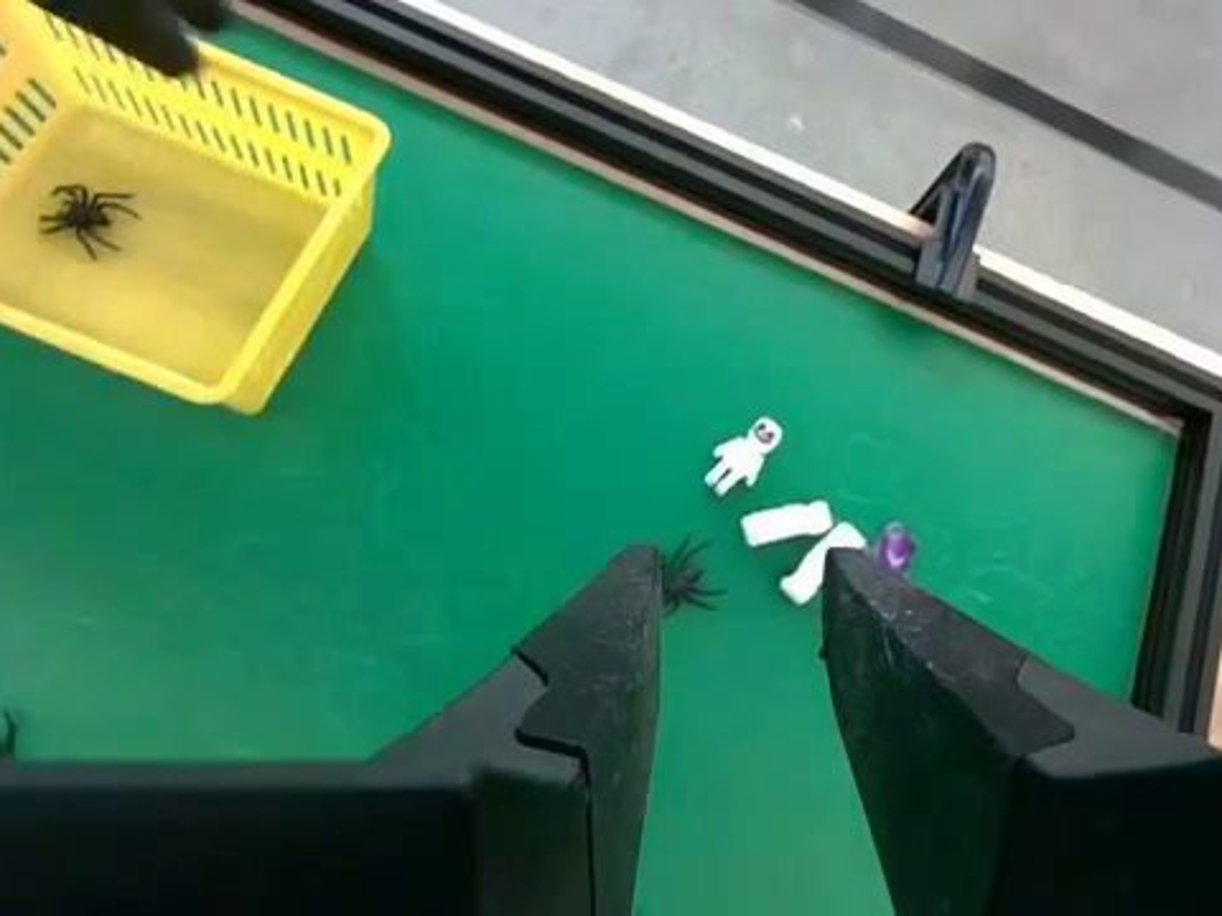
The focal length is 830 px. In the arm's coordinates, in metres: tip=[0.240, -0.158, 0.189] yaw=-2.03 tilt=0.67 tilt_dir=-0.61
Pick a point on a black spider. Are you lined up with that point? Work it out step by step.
Black spider: at (683, 573)
Where the gripper would land if lowered vertically: (646, 670)
Error right in the picture ≈ 0.013 m
Error up in the picture ≈ 0.035 m
Picture right, in the arm's axes = (cos(yaw), sin(yaw)) = (cos(-2.03), sin(-2.03)) = (-0.443, -0.896)
Picture up, in the arm's axes = (-sin(yaw), cos(yaw)) = (0.896, -0.443)
Move = error right × picture right + error up × picture up = 0.013 × (-0.443, -0.896) + 0.035 × (0.896, -0.443) = (0.026, -0.027) m
New position = tip + move = (0.240, -0.158) + (0.026, -0.027) = (0.266, -0.185) m
Length of the move = √(0.026² + (-0.027)²) = 0.037 m
Lined up (within 0.02 m)? 0.037 ≥ 0.02, so no
